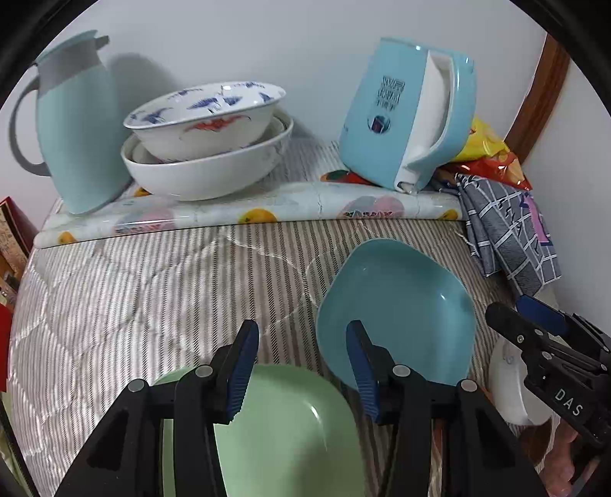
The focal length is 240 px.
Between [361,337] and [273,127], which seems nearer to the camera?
[361,337]

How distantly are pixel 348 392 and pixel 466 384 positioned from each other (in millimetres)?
116

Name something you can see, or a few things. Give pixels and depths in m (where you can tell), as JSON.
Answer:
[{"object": "green square plate", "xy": [291, 430], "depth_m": 0.123}, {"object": "pale blue jug", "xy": [79, 126]}, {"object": "fruit-print mat", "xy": [248, 214], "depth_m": 0.223}]

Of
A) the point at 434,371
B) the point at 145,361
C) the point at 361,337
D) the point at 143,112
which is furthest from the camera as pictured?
the point at 143,112

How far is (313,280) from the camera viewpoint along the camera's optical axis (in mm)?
210

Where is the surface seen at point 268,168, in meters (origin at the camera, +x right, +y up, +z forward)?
(-0.036, 0.080, 0.225)

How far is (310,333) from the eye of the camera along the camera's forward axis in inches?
7.11

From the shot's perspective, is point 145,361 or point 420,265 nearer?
point 145,361

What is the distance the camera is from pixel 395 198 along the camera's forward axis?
254mm

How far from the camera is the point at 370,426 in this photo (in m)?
0.14

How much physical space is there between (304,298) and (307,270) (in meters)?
0.03

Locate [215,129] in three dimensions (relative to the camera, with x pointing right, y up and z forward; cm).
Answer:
(-7.4, 10.1, 16.9)

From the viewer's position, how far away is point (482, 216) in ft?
0.78

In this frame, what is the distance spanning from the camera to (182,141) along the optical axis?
16.6cm

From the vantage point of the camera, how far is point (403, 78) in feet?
0.64

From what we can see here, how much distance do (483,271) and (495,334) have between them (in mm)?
85

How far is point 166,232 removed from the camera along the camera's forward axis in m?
0.22

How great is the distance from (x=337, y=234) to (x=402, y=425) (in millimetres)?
207
